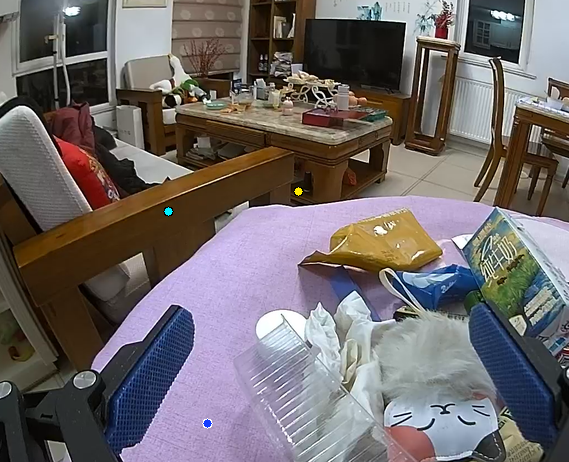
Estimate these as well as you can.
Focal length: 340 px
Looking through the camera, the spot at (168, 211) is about 75cm away.
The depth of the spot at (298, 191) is 192cm.
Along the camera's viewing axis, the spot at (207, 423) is 17cm out.
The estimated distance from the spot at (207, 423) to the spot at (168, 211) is 64cm.
